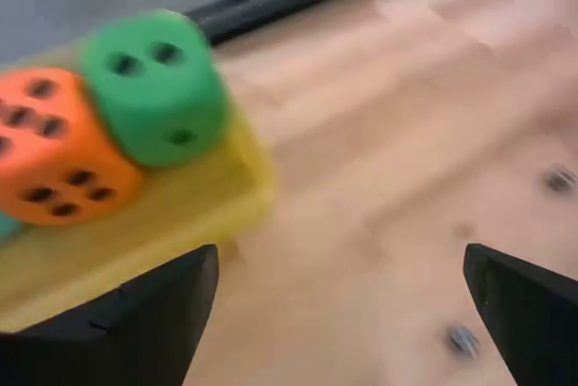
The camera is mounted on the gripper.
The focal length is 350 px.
How far across, left or right, is the orange die at (48, 171) from the jaws? Answer in a sentence. -> Laterally, the orange die at (48, 171) lies away from the gripper tips by 172 mm to the left.
How far forward along the gripper's axis does the orange die at (48, 171) sit relative to the gripper's fingertips? Answer in a sentence. -> The remaining forward travel before the fingers are even with the orange die at (48, 171) is 106 mm.
How far forward is the green die at (155, 86), measured from the fingertips along where the gripper points? Answer in a sentence. -> Looking down the gripper's axis, the fingertips are behind the green die at (155, 86) by 131 mm.
Give the horizontal offset in the image from the fingertips to the green die at (155, 86). Answer in a sentence. -> With respect to the gripper tips, the lateral displacement of the green die at (155, 86) is 110 mm to the left.
Find the gripper-frame vertical offset from the pointing axis to the green die at (155, 86). Answer in a sentence. -> Measured in the wrist cam image, the green die at (155, 86)'s vertical distance from the end effector's aim line is 46 mm up.
